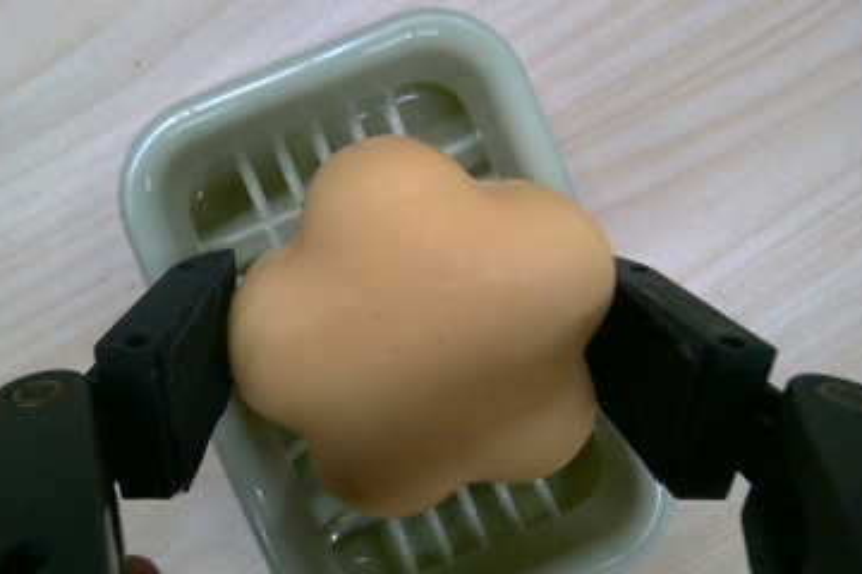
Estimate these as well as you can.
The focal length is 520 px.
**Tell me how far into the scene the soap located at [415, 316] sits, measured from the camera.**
Roughly 7.5 centimetres

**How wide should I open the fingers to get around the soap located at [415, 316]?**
Roughly 6.2 centimetres

